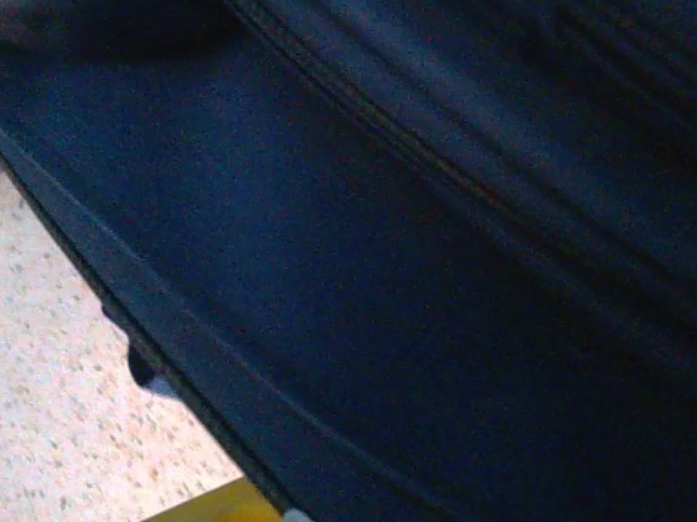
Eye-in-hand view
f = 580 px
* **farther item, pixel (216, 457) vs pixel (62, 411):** pixel (62, 411)
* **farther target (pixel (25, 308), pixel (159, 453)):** pixel (25, 308)
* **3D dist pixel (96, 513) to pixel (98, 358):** 6 cm
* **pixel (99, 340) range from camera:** 22 cm
